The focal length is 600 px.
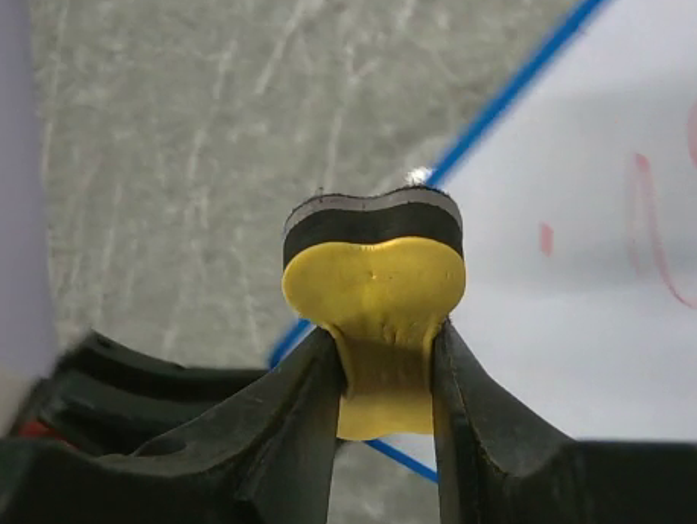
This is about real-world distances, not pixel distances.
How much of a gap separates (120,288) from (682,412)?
1.574 ft

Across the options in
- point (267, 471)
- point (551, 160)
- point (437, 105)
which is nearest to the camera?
point (267, 471)

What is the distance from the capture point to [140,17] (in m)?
0.532

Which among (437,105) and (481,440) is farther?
(437,105)

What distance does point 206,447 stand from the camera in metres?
0.078

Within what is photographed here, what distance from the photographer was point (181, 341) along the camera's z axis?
528 mm

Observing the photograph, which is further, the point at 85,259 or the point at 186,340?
the point at 85,259

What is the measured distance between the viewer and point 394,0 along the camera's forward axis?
38.1 cm

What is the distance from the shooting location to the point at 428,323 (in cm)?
12.5

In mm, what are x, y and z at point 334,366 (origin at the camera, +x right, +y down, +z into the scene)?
(-3, 22, 130)

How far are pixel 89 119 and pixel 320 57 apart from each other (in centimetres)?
28.0

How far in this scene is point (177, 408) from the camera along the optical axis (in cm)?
23.1

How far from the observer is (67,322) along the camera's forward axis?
632 mm

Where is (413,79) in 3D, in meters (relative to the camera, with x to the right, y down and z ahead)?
(0.041, -0.115, 0.377)

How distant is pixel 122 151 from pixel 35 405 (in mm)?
383

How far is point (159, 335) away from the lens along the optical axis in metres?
0.545

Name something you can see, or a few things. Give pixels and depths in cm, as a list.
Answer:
- eraser [373, 287]: 11.9 cm

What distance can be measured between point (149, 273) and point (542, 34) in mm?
384
